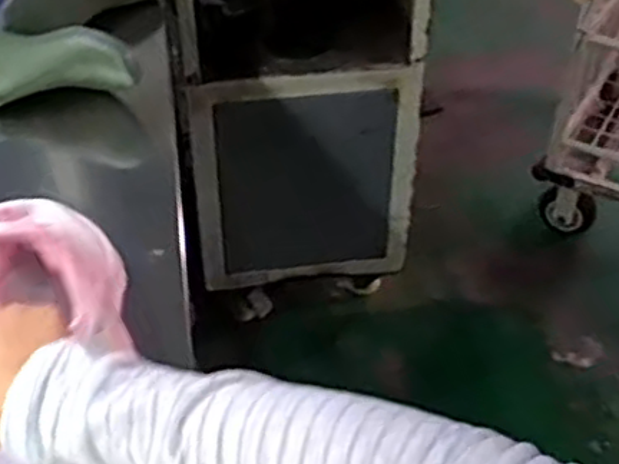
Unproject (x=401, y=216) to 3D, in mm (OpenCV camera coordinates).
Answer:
(156, -26, 1497)

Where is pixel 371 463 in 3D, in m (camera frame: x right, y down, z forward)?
(0.027, 0.101, 0.390)

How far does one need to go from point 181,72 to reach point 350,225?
415mm

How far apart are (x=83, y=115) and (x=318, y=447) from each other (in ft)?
2.15

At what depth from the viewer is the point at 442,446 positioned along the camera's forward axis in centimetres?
38.8

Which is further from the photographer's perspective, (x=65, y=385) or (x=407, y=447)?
(x=65, y=385)

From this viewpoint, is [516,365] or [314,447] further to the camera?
[516,365]

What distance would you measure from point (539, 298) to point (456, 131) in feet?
1.29

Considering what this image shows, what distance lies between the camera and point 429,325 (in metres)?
1.55

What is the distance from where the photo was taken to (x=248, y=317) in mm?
1595

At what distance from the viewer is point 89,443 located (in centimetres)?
44.8

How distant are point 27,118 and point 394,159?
65.7cm

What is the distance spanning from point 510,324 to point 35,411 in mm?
1183

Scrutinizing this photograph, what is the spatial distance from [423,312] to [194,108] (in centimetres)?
54.9

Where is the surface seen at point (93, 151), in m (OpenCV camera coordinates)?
(-0.239, -0.090, 0.974)

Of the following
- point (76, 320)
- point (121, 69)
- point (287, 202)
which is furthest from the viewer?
point (287, 202)

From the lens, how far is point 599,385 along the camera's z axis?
1481 millimetres

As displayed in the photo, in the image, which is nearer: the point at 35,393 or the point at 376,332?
the point at 35,393

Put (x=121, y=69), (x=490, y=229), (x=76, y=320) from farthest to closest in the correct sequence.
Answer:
1. (x=490, y=229)
2. (x=121, y=69)
3. (x=76, y=320)

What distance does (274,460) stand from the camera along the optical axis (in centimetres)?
41.0

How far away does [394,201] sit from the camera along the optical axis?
1482 millimetres

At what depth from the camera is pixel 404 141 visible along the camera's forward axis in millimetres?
1411

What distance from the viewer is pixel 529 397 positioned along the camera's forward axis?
1.51 meters
